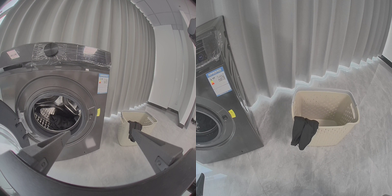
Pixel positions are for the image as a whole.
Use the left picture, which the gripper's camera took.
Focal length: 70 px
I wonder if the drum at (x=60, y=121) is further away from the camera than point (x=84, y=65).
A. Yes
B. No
A
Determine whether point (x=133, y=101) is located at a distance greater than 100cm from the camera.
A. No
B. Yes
B
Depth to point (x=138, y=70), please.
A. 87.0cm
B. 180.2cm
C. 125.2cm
C
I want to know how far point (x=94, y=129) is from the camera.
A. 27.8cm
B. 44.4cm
B
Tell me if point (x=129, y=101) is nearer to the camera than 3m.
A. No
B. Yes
B
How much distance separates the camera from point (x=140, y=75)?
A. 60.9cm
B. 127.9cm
B
